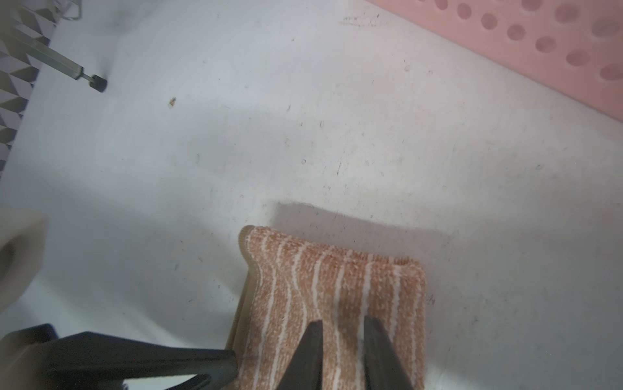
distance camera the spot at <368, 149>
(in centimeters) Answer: The depth is 14.8 cm.
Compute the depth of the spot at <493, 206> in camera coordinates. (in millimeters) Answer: About 120 mm from the camera.
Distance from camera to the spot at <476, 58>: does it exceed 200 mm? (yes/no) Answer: no
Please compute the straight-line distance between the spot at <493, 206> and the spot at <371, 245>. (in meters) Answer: Estimated: 0.069 m.
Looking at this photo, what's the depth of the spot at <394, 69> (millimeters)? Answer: Close to 151 mm.
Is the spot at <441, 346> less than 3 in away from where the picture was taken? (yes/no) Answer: no
